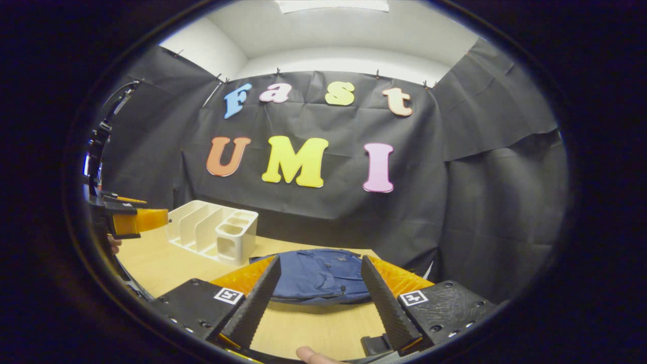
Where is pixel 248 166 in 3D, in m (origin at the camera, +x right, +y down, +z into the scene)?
(-0.445, -0.116, 0.926)

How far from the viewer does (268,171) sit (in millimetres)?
910

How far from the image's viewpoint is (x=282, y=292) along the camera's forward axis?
27.7 centimetres

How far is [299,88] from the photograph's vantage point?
3.300 feet

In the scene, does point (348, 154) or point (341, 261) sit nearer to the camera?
point (341, 261)

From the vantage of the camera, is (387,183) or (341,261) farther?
(387,183)

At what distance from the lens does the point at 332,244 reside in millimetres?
841

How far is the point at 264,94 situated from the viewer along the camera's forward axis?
1.030 meters

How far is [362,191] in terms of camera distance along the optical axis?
2.704ft

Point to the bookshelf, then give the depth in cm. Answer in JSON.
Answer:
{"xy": [206, 225], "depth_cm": 50.4}

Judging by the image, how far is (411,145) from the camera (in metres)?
0.832

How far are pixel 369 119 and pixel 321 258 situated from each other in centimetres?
87.8

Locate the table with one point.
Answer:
(145, 263)

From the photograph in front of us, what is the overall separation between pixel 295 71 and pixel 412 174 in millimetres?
1206

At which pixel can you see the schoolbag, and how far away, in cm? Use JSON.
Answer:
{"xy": [318, 275], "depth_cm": 34.8}

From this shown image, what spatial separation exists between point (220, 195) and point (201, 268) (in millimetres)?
623

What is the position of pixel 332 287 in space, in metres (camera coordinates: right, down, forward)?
(0.021, 0.264, 0.304)

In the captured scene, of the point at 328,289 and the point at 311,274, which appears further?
the point at 311,274

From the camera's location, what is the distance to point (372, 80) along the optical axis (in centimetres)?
97.7

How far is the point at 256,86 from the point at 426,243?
1717mm
